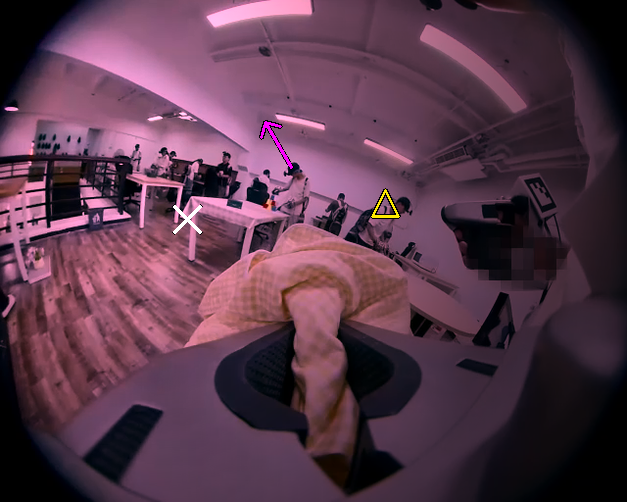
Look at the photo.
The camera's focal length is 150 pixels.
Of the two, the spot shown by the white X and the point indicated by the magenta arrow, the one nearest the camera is the spot shown by the white X.
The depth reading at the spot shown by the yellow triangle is 5.16 meters.
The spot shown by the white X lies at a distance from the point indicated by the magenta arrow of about 4.41 meters.
